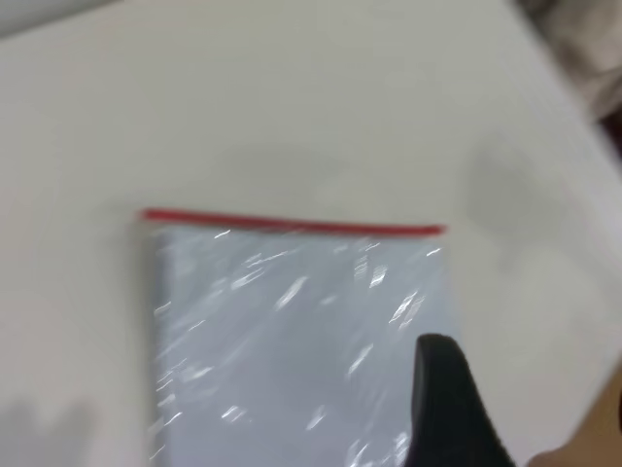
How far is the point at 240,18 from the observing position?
0.600 meters

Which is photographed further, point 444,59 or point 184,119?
point 444,59

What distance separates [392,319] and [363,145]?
18.5 centimetres

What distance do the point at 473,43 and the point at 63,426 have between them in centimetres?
64.5

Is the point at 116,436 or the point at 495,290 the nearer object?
the point at 116,436

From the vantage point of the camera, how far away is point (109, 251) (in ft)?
1.547

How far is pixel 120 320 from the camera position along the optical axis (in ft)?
1.515

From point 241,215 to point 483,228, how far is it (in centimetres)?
29.5

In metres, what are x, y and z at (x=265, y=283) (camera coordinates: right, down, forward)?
(-0.046, 0.038, 0.525)

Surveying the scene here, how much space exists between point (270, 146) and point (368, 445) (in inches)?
11.49

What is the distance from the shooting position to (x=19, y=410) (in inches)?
16.32

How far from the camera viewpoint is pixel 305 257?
1.820 feet

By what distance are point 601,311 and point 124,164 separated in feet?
1.918

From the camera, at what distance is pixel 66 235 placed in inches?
18.03

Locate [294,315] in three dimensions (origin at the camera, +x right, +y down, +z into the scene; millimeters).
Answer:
(-20, 68, 535)

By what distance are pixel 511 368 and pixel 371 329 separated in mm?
177

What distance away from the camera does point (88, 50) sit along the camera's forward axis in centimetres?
50.9

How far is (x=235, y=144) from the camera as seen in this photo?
556mm

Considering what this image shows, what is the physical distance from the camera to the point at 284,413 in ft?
1.668

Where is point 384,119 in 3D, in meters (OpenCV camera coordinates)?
(0.073, -0.133, 0.654)

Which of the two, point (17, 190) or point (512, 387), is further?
point (512, 387)
